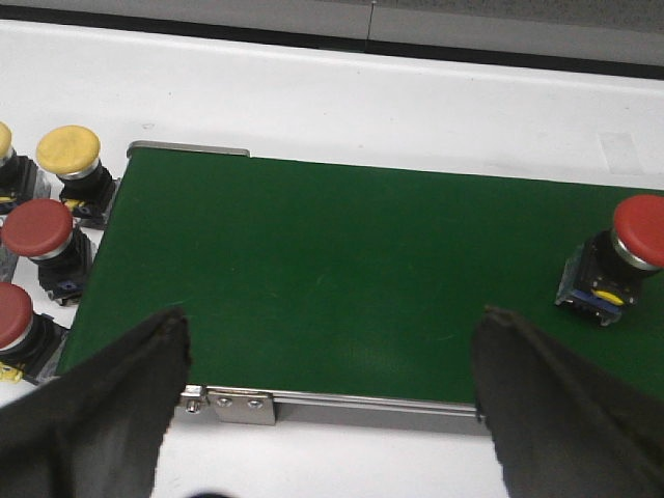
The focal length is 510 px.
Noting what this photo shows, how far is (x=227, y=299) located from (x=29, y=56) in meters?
0.342

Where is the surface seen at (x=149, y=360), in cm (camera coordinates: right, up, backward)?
(-3.2, -2.4, -9.0)

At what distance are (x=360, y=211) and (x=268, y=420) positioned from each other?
0.446 feet

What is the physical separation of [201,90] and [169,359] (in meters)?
0.393

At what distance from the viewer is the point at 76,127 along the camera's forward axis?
33.0 centimetres

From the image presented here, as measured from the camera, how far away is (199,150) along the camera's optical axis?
1.088 feet

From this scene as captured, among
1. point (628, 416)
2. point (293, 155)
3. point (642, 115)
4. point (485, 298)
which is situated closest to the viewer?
point (628, 416)

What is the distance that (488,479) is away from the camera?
1.000ft

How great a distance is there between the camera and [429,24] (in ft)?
1.536

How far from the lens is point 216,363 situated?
0.863ft

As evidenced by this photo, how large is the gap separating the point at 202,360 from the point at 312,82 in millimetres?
291

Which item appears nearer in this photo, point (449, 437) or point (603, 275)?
point (603, 275)

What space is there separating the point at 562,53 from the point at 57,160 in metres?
0.441

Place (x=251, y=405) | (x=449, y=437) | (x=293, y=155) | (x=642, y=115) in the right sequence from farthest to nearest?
(x=642, y=115)
(x=293, y=155)
(x=449, y=437)
(x=251, y=405)

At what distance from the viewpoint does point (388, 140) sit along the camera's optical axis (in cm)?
43.7

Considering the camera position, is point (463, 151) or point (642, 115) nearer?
point (463, 151)

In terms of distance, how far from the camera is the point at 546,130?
453mm

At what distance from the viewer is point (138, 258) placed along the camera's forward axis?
0.957 feet

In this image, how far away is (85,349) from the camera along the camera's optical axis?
26.5 centimetres

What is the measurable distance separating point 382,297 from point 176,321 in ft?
0.639

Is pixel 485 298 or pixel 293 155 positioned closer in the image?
pixel 485 298

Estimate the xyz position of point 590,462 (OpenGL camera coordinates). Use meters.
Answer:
(0.037, -0.034, -0.073)

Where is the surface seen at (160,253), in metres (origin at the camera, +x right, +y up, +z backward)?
(-0.099, -0.016, -0.294)
